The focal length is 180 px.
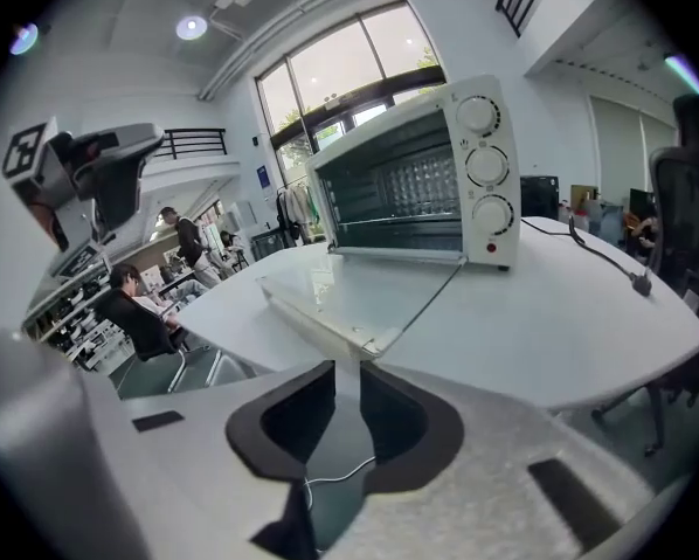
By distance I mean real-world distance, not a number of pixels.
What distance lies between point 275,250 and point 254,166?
6.797 ft

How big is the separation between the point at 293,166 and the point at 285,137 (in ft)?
2.228

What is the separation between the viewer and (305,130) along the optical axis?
9.090 feet

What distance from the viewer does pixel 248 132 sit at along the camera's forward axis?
9.502ft

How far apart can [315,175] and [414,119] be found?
28.4 centimetres

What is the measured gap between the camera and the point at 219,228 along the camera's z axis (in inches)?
163.22

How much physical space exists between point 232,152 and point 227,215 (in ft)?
5.361

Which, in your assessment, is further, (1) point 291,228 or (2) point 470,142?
(1) point 291,228

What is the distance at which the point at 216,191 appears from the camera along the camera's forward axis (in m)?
4.107

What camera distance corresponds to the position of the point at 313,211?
3.244 meters

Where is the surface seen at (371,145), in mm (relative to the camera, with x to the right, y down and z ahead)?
(44, -266, 294)

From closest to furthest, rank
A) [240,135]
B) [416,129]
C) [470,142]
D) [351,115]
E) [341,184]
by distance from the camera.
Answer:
[470,142], [416,129], [341,184], [351,115], [240,135]

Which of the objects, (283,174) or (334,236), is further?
(283,174)

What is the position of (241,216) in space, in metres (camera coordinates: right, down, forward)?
(-2.669, -1.550, 3.770)

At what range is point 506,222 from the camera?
17.2 centimetres

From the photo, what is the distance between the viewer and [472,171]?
17.3cm

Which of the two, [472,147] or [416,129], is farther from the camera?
[416,129]

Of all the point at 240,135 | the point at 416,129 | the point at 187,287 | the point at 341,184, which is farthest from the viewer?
the point at 240,135

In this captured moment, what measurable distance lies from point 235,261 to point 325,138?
3017mm

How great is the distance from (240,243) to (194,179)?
179.8cm

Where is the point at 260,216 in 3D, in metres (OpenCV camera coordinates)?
(-2.248, -1.582, 3.970)

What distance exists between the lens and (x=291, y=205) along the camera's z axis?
123.30 inches

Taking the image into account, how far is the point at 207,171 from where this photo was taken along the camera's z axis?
2.845 meters
